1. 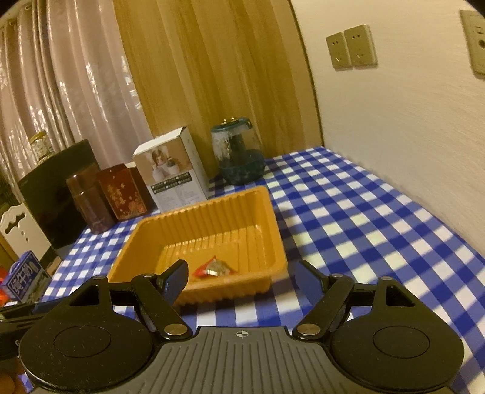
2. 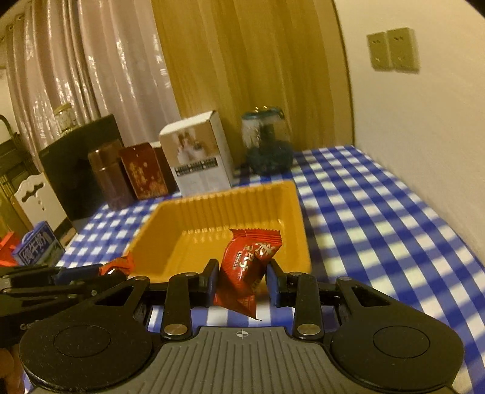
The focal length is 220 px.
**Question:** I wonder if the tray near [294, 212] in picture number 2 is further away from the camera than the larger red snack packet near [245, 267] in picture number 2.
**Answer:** yes

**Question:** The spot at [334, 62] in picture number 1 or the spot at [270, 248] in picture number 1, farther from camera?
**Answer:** the spot at [334, 62] in picture number 1

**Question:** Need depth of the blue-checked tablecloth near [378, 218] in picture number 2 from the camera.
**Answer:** 14 in

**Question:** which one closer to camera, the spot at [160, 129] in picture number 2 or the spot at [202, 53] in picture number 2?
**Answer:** the spot at [202, 53] in picture number 2

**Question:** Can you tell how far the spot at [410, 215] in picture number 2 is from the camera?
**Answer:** 13 in

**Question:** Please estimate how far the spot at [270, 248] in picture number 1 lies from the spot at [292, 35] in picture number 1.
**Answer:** 24 in

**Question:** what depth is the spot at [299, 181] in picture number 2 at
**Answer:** 21 in

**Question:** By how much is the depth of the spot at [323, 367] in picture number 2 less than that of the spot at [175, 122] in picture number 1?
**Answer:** 22 in

